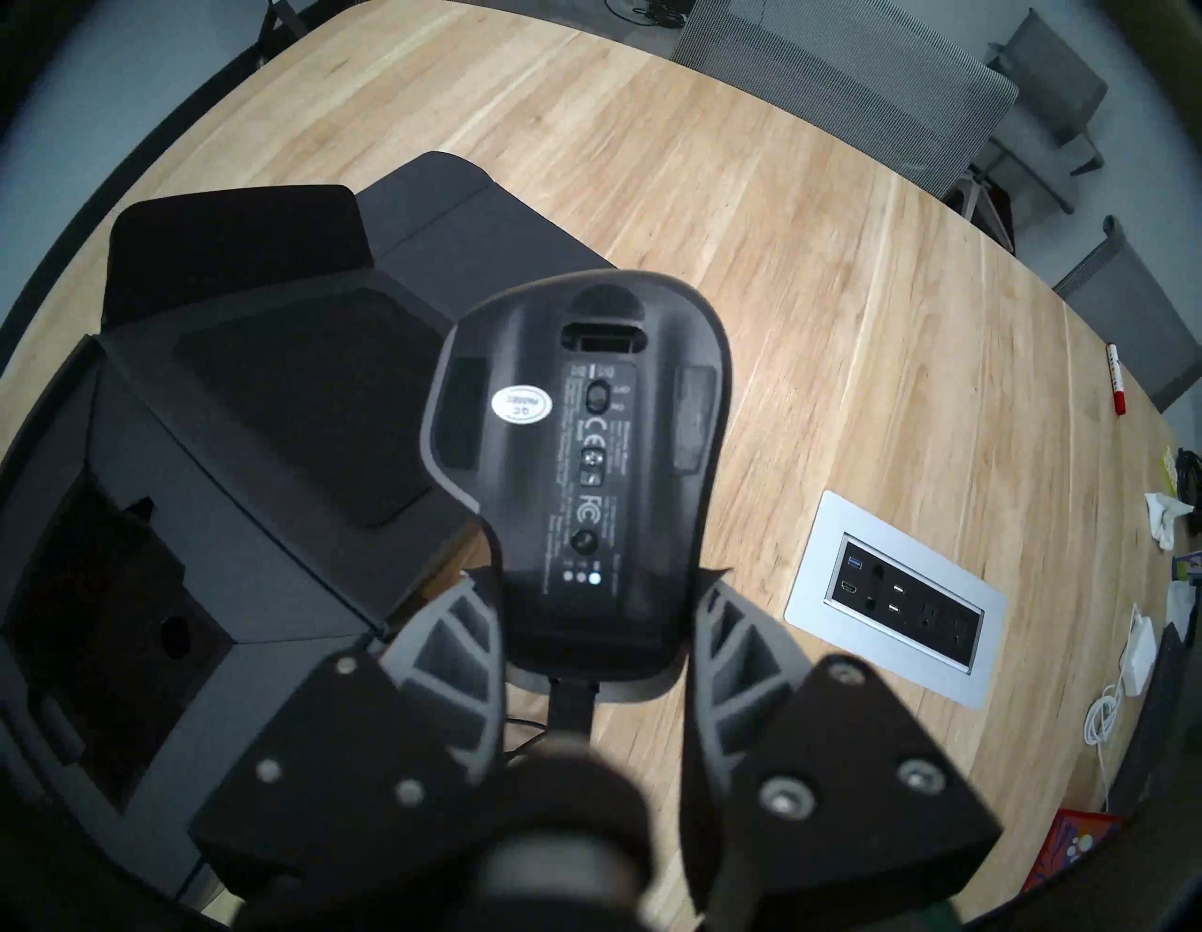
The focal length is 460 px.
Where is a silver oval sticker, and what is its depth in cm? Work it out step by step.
Location: (519, 402)
Edges: (491, 404), (552, 404)
Size in the image = 552 - 491 = 61 px
Real size ≈ 1.6 cm
Distance from the camera = focal length * real size / size in the image = 460 * 1.6 / 61 = 12.1 cm
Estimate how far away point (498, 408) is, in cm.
11.4
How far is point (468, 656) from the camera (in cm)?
8.4
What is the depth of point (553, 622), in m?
0.104
